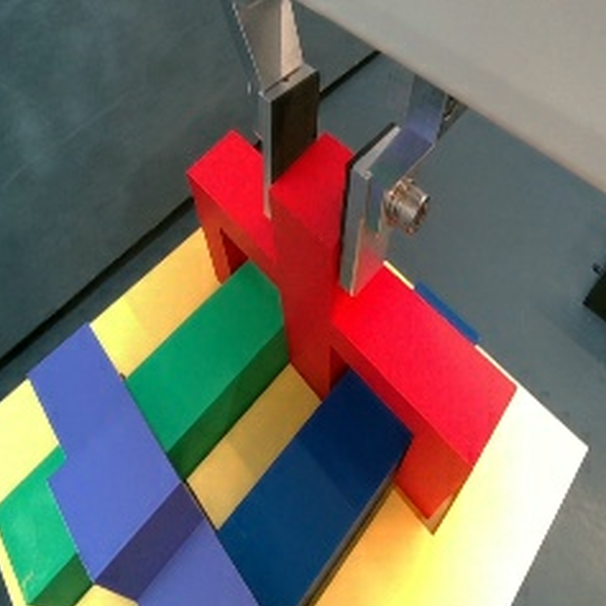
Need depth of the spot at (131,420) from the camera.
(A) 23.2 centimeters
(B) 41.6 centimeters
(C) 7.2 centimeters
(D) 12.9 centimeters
D
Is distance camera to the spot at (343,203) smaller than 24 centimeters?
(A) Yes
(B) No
A
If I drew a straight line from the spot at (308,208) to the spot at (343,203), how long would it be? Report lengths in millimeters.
17 millimeters
